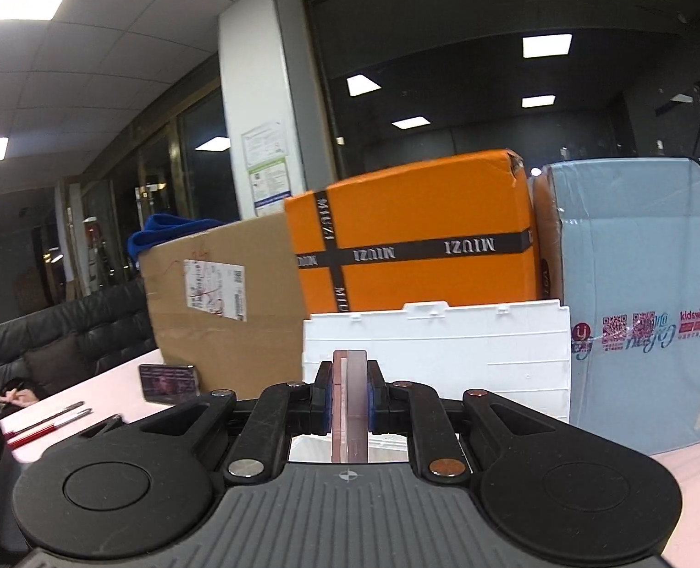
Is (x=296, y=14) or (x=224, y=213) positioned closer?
(x=296, y=14)

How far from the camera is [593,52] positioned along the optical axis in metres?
2.21

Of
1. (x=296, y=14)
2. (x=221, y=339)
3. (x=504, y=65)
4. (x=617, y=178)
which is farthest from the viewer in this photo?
(x=504, y=65)

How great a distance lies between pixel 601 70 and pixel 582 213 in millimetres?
4006

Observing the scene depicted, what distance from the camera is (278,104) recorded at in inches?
67.31

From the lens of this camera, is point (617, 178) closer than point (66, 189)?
Yes

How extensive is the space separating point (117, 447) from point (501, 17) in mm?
3346

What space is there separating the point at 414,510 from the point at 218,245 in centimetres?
45.0

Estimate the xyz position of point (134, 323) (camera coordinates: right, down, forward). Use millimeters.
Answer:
(-1375, 248, 1869)

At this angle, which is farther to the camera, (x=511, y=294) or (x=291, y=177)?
(x=291, y=177)

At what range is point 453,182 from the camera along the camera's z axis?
0.723 feet

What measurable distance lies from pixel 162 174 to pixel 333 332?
3618mm

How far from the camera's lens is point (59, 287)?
353.2 cm

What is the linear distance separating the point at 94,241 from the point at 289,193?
338.5cm

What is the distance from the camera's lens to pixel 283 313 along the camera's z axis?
41.1 centimetres

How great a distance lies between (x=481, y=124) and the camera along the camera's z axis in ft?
10.25

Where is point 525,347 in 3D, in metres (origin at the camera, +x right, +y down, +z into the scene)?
(0.117, 0.042, 0.205)

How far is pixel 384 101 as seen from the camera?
314.8 cm

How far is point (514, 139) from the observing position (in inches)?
120.24

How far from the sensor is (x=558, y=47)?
7.827 feet

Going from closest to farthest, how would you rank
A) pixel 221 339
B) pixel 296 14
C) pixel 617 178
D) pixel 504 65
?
pixel 617 178
pixel 221 339
pixel 296 14
pixel 504 65

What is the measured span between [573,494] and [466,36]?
11.433 ft

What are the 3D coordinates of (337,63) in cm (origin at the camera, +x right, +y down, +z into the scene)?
(-9.3, -170.5, 225.8)
